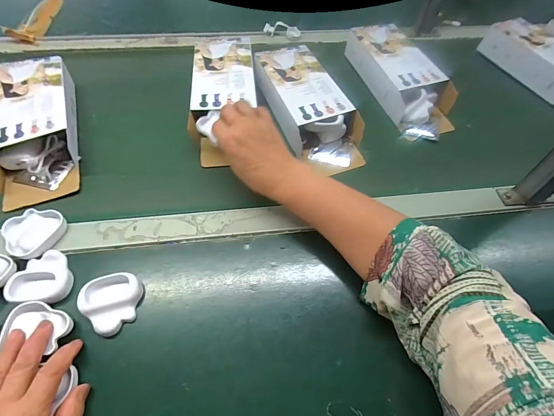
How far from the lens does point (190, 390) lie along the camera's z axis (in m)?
0.32

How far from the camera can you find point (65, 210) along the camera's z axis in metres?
0.43

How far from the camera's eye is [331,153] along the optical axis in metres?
0.47

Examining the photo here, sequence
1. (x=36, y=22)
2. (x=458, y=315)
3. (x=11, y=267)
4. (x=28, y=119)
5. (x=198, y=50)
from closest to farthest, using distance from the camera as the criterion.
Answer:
(x=458, y=315), (x=11, y=267), (x=28, y=119), (x=198, y=50), (x=36, y=22)

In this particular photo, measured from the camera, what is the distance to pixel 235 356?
331 mm

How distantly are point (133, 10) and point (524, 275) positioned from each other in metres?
0.88

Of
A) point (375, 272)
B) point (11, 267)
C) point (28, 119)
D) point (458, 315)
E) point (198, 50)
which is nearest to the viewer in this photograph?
point (458, 315)

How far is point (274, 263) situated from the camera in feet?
1.26

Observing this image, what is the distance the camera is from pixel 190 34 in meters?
0.62

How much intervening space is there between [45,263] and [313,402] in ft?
1.10

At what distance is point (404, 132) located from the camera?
49.5 cm

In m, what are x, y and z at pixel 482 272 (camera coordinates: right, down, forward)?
(0.192, 0.060, 0.283)

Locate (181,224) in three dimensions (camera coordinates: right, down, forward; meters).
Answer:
(-0.122, 0.022, 0.414)

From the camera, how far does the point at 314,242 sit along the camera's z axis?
0.40 m

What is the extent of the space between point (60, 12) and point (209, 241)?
2.088ft

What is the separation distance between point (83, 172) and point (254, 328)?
32.5 centimetres

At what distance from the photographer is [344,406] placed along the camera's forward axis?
307mm

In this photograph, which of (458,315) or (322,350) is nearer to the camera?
(458,315)

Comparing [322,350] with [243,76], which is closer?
[322,350]

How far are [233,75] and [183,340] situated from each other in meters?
0.38

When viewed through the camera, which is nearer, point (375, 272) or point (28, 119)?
point (375, 272)

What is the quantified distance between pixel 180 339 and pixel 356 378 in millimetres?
189

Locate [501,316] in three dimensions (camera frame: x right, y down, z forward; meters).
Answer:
(0.180, 0.086, 0.243)
